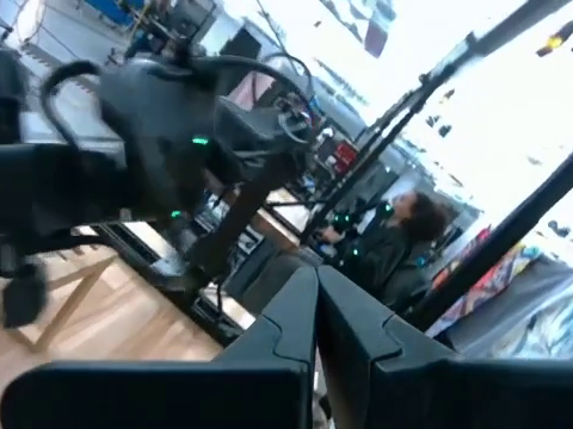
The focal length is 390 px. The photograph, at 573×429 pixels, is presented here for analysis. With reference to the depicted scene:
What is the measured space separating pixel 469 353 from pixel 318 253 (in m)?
2.108

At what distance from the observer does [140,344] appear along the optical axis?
0.606 meters

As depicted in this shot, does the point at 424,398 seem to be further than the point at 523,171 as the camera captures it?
No

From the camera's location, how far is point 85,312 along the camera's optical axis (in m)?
0.583

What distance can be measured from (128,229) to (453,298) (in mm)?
665

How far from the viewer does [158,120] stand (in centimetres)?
23.3

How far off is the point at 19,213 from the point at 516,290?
12.696 ft

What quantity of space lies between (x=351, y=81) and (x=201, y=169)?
493.4cm

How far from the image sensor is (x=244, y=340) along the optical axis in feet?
0.211

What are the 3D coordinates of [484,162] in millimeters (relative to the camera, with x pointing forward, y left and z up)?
(4610, -2350, 618)

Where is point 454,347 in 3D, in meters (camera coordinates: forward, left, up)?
(3.448, -1.500, -1.192)

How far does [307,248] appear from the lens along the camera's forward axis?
1.931 m

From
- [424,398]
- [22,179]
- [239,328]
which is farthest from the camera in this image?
[239,328]

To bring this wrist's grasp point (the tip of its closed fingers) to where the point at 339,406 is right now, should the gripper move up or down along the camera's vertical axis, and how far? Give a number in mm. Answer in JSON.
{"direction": "down", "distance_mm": 20}

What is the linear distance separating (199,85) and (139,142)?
0.058m

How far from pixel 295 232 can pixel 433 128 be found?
11.253 ft

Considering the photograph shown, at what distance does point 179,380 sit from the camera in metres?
0.034

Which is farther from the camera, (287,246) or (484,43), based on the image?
(484,43)

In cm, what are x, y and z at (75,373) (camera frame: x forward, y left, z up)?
(3.4, 1.9, -1.4)

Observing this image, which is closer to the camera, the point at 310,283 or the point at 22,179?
the point at 310,283

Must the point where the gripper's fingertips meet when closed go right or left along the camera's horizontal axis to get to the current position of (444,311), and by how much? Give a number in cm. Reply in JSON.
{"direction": "right", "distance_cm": 26.7}

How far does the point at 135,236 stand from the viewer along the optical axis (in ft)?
2.734

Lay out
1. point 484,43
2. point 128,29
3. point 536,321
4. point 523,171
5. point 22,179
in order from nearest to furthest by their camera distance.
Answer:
1. point 22,179
2. point 484,43
3. point 536,321
4. point 523,171
5. point 128,29

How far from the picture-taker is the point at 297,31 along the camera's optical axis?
193.70 inches

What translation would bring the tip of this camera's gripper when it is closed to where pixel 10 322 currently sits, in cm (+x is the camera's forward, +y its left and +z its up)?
(15.2, 20.0, -5.5)

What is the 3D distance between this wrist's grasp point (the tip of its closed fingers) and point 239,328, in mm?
741

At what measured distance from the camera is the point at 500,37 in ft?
7.089
